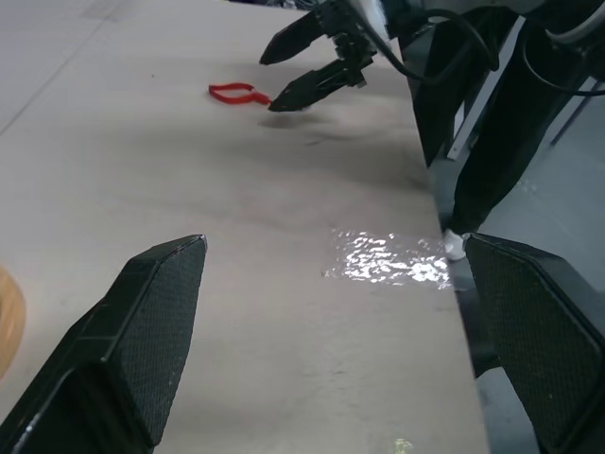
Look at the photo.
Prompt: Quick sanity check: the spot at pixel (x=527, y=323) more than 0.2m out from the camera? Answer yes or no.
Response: no

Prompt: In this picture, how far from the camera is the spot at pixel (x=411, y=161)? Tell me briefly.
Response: Roughly 0.345m.

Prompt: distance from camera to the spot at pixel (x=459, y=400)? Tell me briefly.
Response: 0.212m from the camera.

